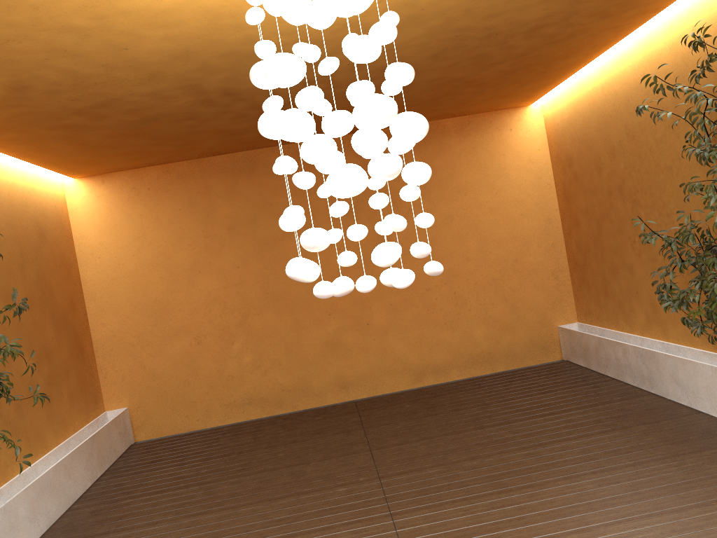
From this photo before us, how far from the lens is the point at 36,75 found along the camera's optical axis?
12.0 ft

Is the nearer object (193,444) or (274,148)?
(193,444)

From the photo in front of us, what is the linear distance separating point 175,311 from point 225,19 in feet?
14.0

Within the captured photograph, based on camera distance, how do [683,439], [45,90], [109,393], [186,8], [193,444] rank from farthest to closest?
[109,393], [193,444], [683,439], [45,90], [186,8]

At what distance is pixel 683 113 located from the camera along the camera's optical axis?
4.70 m

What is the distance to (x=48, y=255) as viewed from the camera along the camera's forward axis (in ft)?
20.1

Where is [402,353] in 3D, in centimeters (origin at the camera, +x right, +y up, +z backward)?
(51, -97, -716)

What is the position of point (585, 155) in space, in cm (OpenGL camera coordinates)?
(234, 116, -639)

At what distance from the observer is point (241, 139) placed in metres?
6.37

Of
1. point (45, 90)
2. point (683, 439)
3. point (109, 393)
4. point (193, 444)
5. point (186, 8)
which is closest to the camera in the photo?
point (186, 8)

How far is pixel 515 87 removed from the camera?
6206 mm

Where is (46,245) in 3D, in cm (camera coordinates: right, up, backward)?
(-308, 23, -613)

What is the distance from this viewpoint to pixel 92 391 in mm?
6629

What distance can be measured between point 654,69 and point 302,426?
14.9 ft

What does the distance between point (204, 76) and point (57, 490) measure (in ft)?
11.2

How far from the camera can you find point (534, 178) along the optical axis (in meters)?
7.26

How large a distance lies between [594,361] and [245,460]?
3.66m

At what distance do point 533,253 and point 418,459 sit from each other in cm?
341

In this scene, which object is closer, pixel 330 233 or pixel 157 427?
pixel 330 233

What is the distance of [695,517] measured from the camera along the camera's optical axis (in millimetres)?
3179

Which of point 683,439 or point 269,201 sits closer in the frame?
point 683,439

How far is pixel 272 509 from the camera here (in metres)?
4.26

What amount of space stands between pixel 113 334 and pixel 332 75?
4.02 meters
